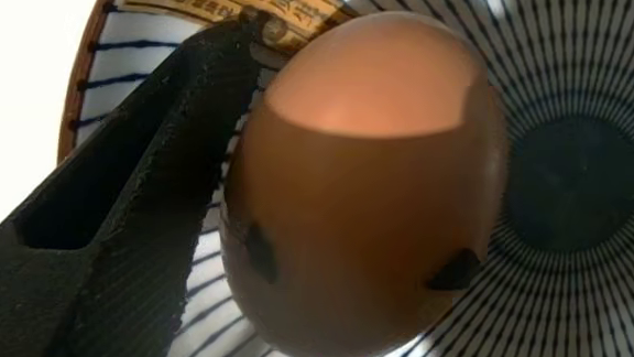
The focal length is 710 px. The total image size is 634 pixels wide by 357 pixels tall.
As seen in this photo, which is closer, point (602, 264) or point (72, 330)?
point (72, 330)

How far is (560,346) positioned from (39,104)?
4.64 inches

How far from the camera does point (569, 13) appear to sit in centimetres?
12.7

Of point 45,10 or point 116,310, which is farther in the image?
point 45,10

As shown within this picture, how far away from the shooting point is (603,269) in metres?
0.150

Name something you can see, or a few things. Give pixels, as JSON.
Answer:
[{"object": "egg", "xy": [365, 183]}]

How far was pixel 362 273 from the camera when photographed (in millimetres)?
101

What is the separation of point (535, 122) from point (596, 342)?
5.4 cm

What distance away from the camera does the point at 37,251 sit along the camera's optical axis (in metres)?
0.085

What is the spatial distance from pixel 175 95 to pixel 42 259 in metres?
0.033

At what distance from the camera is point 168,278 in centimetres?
10.1

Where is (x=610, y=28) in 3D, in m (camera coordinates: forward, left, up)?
(0.128, -0.056, 0.029)

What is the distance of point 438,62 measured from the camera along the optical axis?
9.9 cm

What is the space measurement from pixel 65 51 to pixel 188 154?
0.049 metres

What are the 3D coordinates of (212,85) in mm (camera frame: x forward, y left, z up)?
(112, 15, 14)

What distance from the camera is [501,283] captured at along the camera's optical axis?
0.152 m

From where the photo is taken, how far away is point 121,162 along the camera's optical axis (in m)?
0.099
